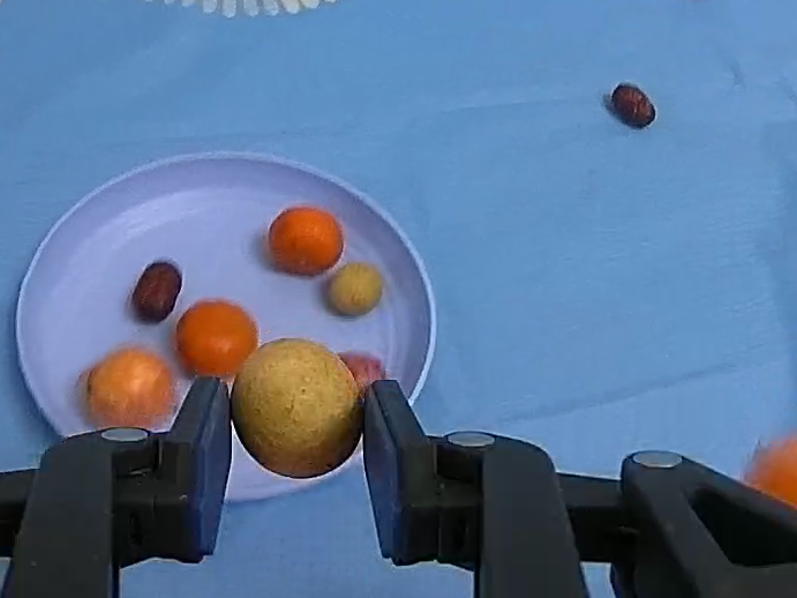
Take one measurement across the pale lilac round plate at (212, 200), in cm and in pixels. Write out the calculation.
Physical span: about 20.0 cm
Edges: (18, 307), (422, 264)
Span in the image = sqrt((422 - 18)^2 + (307 - 264)^2) = 406 px
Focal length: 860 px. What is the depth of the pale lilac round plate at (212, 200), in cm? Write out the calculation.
Distance from the camera = focal length * physical span / span in the image = 860 * 20.0 / 406 = 42.4 cm
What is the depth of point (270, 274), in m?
0.437
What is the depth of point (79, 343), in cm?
39.8
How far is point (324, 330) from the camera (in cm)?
41.6
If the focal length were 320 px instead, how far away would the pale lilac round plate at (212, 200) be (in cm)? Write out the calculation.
Distance from the camera = focal length * physical span / span in the image = 320 * 20.0 / 406 = 15.8 cm
